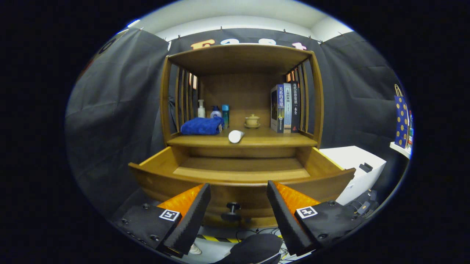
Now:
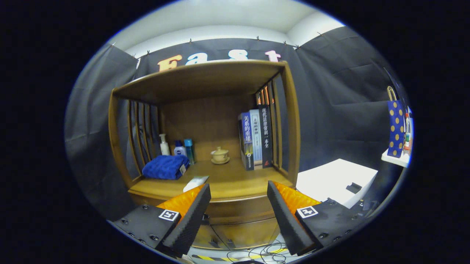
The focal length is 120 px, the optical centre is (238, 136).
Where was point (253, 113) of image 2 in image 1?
[286, 85]
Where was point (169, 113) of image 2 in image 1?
[207, 83]
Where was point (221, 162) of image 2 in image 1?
[253, 126]
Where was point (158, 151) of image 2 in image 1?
[195, 114]
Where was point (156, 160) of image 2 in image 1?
[195, 120]
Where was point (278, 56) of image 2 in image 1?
[304, 48]
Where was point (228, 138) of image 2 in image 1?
[260, 108]
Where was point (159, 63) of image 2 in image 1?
[192, 45]
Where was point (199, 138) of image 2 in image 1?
[233, 106]
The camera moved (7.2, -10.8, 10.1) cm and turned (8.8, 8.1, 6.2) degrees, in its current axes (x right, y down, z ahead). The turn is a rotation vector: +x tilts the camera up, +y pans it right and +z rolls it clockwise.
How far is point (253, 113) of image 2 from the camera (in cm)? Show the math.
Same point in image 1: (286, 85)
Lens distortion: too large to triangulate
Depth by eye ~ 45.5 cm
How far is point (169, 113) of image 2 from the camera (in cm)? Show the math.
Same point in image 1: (207, 83)
Lens distortion: too large to triangulate
Depth by eye ~ 61.7 cm
